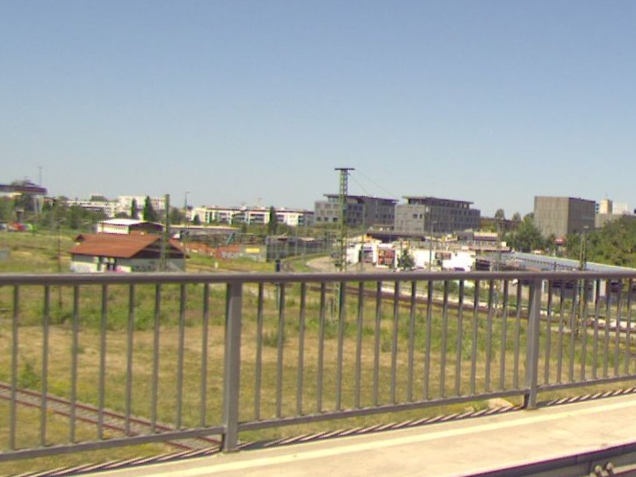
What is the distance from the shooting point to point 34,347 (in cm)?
6530

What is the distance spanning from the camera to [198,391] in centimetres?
4943

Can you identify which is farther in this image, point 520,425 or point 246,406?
point 246,406

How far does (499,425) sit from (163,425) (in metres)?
16.1

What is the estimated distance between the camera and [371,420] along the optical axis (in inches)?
1673

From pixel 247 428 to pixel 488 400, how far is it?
1208cm

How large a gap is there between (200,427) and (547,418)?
1700 cm

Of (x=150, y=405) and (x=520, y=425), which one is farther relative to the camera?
(x=150, y=405)

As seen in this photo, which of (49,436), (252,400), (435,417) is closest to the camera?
(49,436)

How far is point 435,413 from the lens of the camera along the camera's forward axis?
4416 cm

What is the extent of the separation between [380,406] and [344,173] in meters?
34.2

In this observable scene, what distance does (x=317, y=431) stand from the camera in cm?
4033

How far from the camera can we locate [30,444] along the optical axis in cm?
3851

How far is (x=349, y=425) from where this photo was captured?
41.3 m

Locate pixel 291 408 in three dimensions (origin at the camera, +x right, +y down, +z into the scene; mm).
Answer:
(-1148, 8226, 45159)

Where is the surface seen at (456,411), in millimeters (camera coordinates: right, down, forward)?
(7159, 8651, 44993)

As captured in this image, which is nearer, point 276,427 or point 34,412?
point 276,427

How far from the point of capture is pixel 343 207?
7745cm

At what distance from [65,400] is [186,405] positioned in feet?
24.6

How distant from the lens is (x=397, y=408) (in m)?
45.5

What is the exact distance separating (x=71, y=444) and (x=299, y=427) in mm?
9469

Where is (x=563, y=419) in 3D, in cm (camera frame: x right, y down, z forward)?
(1249, 891, 4338)

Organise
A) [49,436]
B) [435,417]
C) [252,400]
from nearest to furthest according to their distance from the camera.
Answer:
1. [49,436]
2. [435,417]
3. [252,400]
